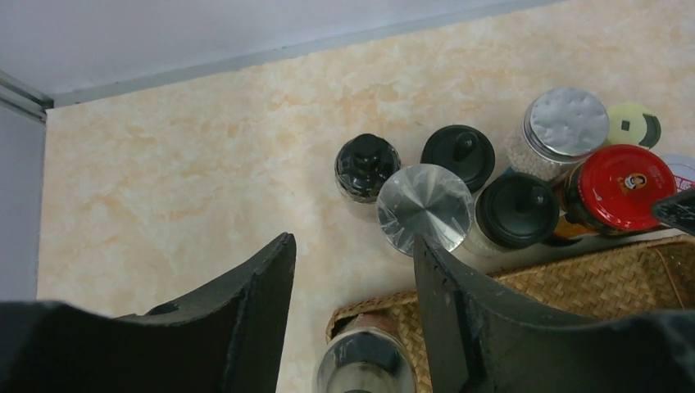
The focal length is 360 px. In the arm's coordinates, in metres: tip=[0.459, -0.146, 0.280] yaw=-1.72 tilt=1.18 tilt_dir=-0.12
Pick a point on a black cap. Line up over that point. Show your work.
Black cap: pixel (456, 149)
Going straight down, the gripper lands at: (373, 285)
Error right in the image ≈ 0.074 m
Error up in the image ≈ 0.096 m
Image right, in the arm's axes = (cos(yaw), sin(yaw)) = (cos(-1.72), sin(-1.72)) = (-0.149, -0.989)
Image up, in the arm's axes = (-sin(yaw), cos(yaw)) = (0.989, -0.149)
Move = error right × image right + error up × image up = 0.074 × (-0.149, -0.989) + 0.096 × (0.989, -0.149) = (0.084, -0.087) m
New position = tip + move = (0.459, -0.146) + (0.084, -0.087) = (0.543, -0.233) m
Distance to move = √(0.084² + (-0.087)²) = 0.121 m
Lined up already (within 0.02 m)? 0.121 ≥ 0.02, so no
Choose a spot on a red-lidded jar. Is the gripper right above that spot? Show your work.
Red-lidded jar: pixel (611, 187)
Going straight down, the gripper lands at: (373, 285)
Error right in the image ≈ 0.183 m
Error up in the image ≈ 0.059 m
Image right, in the arm's axes = (cos(yaw), sin(yaw)) = (cos(-1.72), sin(-1.72)) = (-0.149, -0.989)
Image up, in the arm's axes = (-sin(yaw), cos(yaw)) = (0.989, -0.149)
Move = error right × image right + error up × image up = 0.183 × (-0.149, -0.989) + 0.059 × (0.989, -0.149) = (0.031, -0.190) m
New position = tip + move = (0.459, -0.146) + (0.031, -0.190) = (0.490, -0.336) m
Distance to move = √(0.031² + (-0.190)²) = 0.193 m
Lined up (within 0.02 m)? 0.193 ≥ 0.02, so no
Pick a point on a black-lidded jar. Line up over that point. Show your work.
Black-lidded jar: pixel (368, 160)
Going straight down, the gripper lands at: (373, 285)
Error right in the image ≈ 0.002 m
Error up in the image ≈ 0.087 m
Image right, in the arm's axes = (cos(yaw), sin(yaw)) = (cos(-1.72), sin(-1.72)) = (-0.149, -0.989)
Image up, in the arm's axes = (-sin(yaw), cos(yaw)) = (0.989, -0.149)
Move = error right × image right + error up × image up = 0.002 × (-0.149, -0.989) + 0.087 × (0.989, -0.149) = (0.086, -0.015) m
New position = tip + move = (0.459, -0.146) + (0.086, -0.015) = (0.545, -0.161) m
Distance to move = √(0.086² + (-0.015)²) = 0.087 m
Lined up already (within 0.02 m)? 0.087 ≥ 0.02, so no
